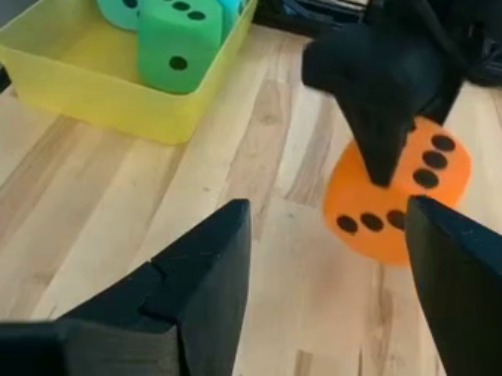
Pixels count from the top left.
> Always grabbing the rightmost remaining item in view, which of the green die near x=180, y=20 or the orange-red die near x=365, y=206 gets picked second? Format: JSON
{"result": "the green die"}
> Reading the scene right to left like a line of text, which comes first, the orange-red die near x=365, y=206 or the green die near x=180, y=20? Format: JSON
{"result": "the orange-red die"}
